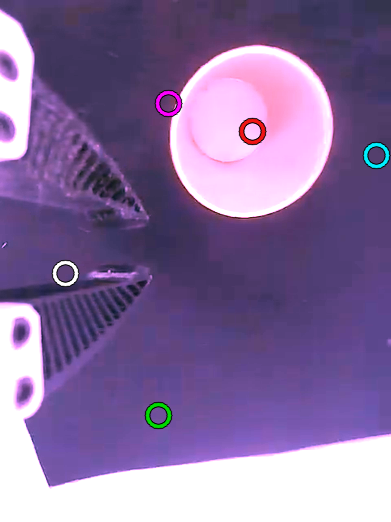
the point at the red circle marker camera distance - 266 mm.
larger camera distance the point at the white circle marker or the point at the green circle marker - The point at the green circle marker.
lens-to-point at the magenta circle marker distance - 259 mm.
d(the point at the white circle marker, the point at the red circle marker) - 185 mm.
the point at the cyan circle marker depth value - 274 mm.
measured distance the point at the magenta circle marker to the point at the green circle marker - 288 mm.
